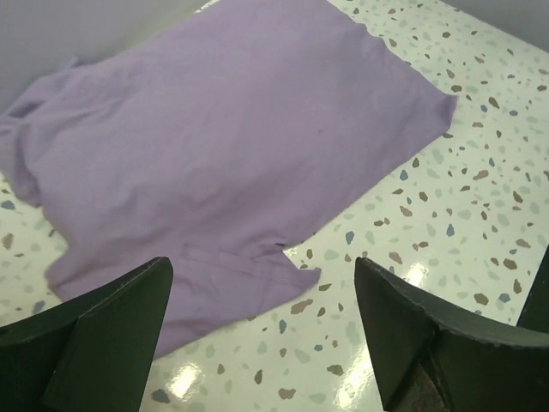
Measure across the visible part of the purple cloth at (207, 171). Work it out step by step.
Physical size ≈ 61.8 cm
Endpoints: (63, 234), (422, 78)
Size in pixels = sqrt((422 - 63)^2 + (234 - 78)^2) = 391 px
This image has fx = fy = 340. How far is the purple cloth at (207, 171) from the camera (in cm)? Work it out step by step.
Depth = focal length * physical size / size in pixels = 340 * 61.8 / 391 = 53.7 cm
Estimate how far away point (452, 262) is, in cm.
45.1
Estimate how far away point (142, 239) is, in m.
0.440
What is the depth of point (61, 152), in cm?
48.6
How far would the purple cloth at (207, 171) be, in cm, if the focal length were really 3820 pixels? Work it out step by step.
Depth = focal length * physical size / size in pixels = 3820 * 61.8 / 391 = 603.8 cm
